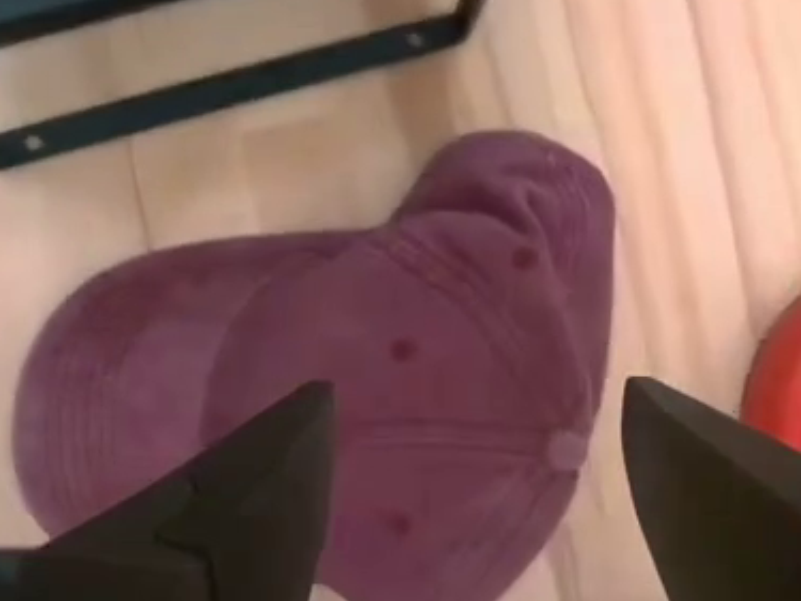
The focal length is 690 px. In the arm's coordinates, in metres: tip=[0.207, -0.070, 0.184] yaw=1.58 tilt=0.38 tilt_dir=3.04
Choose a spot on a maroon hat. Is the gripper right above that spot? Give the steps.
Maroon hat: at (436, 309)
Spot straight below the gripper: (429, 346)
Error right in the picture ≈ 0.002 m
Error up in the picture ≈ 0.014 m
Picture right, in the arm's axes = (cos(yaw), sin(yaw)) = (cos(1.58), sin(1.58)) = (-0.009, 1.000)
Picture up, in the arm's axes = (-sin(yaw), cos(yaw)) = (-1.000, -0.009)
Move = error right · picture right + error up · picture up = 0.002 · (-0.009, 1.000) + 0.014 · (-1.000, -0.009) = (-0.014, 0.002) m
New position = tip + move = (0.207, -0.070) + (-0.014, 0.002) = (0.193, -0.068) m
Distance to move = √((-0.014)² + 0.002²) = 0.014 m
Lined up (within 0.02 m)? 0.014 < 0.02, so yes
